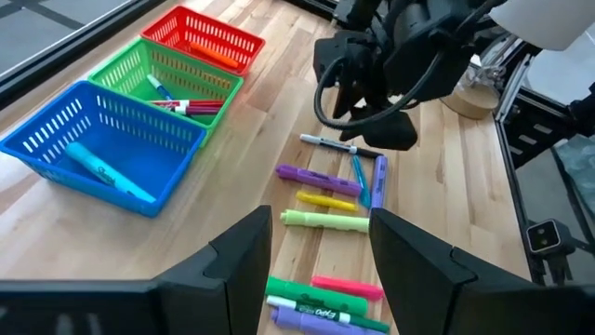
Which direction, right or left, would a robot push the green basket seen at column 192, row 80 to get it to the light-blue marker seen at column 77, row 152? Left
Measured from the camera's view, what's the offset of the light-blue marker seen at column 77, row 152 from the blue basket seen at column 139, row 138 in left/right, up/down and forward/back? No need to be exact. 2 inches left, 1 inch down and 2 inches back
Would the blue marker seen at column 152, row 78 remain out of reach after the fingertips travel 20 inches straight toward it? No
Starting at the blue basket seen at column 139, row 138 in the picture, would you move down or up to reach the green basket seen at column 192, row 80? Up
If the gripper were moved 6.7 inches forward, would its fingertips stop short of the green basket seen at column 192, row 80? Yes
